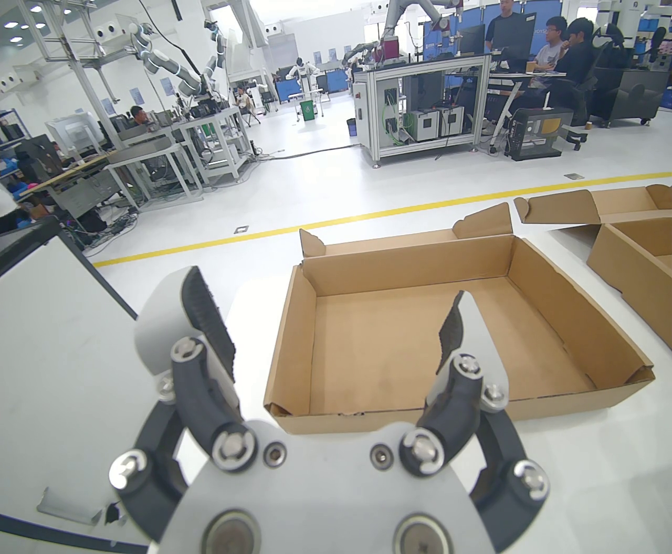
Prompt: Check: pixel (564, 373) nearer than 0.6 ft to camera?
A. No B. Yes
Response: A

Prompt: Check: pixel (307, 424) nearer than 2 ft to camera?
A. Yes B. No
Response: A

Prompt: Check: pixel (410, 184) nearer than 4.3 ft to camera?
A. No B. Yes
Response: A

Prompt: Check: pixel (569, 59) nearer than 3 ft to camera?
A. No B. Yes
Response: A

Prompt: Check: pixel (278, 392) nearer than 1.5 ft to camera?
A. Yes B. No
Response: A

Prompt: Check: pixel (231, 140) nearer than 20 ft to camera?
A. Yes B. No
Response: A

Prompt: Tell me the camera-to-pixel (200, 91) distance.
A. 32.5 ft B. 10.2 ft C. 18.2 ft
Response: B

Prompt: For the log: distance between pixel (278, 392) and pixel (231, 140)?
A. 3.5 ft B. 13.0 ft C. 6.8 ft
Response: B

